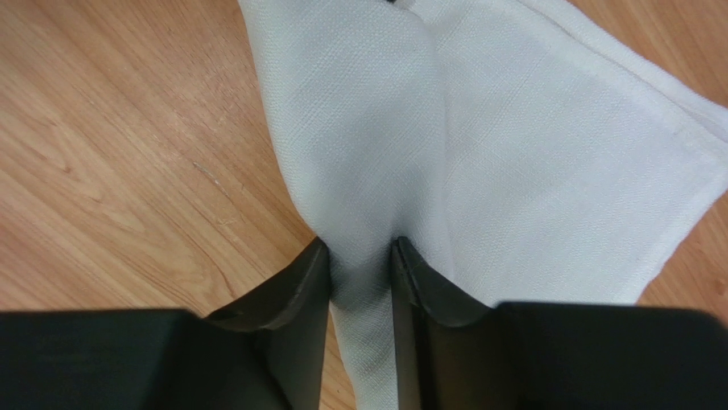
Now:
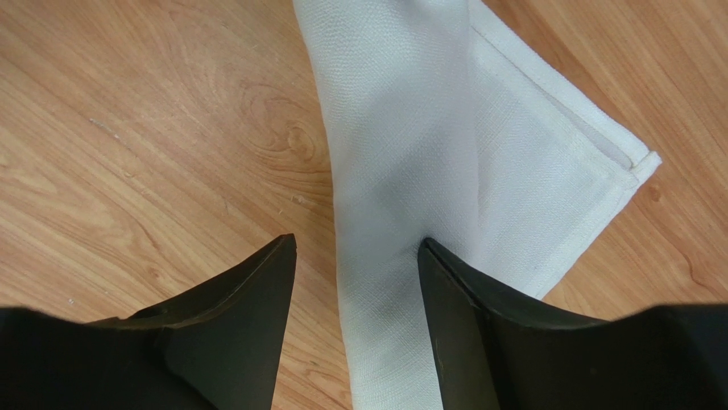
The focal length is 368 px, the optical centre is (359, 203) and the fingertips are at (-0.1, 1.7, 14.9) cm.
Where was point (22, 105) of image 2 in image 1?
[130, 143]
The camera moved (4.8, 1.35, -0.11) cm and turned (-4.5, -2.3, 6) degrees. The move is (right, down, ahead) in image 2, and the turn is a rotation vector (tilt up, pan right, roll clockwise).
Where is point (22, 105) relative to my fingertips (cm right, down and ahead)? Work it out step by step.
In image 1: (130, 143)
Lens distortion: small
Without the rotation = (130, 143) rotated by (4.5, 2.3, -6) degrees = (141, 138)
Shift in x = 141 - 22 = 119 px
Pixels from centre = 141 - 359 = -218 px
Depth = (focal length * move right - pixels from centre * move ahead) / shift = (368 * 4.8 - (-218) * (-0.11)) / 119 = (1766.4 - 23.98) / 119 = 1742.42 / 119 = 14.6 cm
Right of the camera ~ -13.5 cm
Down from the camera ~ -4.0 cm
From the fingertips = (right, down, depth) - fingertips = (-13.5, -4.0, 14.6) - (-0.1, 1.7, 14.9) = (-13.4, -5.7, -0.3) cm
Between the fingers? no
